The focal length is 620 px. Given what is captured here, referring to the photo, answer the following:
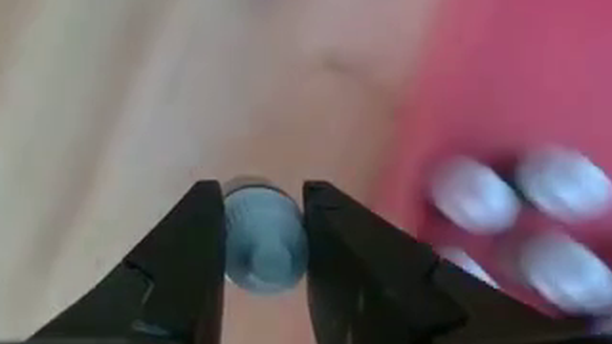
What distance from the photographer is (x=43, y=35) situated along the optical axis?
8.02 inches

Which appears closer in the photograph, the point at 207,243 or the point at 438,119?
the point at 207,243

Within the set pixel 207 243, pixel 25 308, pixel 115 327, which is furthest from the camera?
pixel 25 308

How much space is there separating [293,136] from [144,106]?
52mm

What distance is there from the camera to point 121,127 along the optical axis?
0.682 ft

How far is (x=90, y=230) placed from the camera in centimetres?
20.6

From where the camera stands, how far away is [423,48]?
222mm

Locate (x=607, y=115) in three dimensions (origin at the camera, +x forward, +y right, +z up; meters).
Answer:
(0.231, 0.103, 0.020)

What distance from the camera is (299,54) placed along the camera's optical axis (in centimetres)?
21.6

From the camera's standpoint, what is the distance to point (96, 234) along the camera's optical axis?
207 mm

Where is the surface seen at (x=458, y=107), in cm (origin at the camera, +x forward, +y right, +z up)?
(22.4, 5.1, 2.3)

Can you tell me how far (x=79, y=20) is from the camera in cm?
20.6

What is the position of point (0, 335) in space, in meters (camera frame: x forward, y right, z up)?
(0.202, -0.102, -0.055)

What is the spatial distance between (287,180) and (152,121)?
0.166 ft

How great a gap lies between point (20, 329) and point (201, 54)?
0.367ft

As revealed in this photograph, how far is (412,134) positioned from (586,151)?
0.060 m

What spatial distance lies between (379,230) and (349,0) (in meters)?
0.147

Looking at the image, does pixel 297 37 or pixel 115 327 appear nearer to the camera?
pixel 115 327

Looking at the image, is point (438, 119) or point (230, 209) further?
point (438, 119)

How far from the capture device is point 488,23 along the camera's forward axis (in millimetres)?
225

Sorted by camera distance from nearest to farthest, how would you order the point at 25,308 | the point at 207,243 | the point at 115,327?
1. the point at 115,327
2. the point at 207,243
3. the point at 25,308

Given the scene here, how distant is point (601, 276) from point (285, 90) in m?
0.107

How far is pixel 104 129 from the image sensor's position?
0.207 m
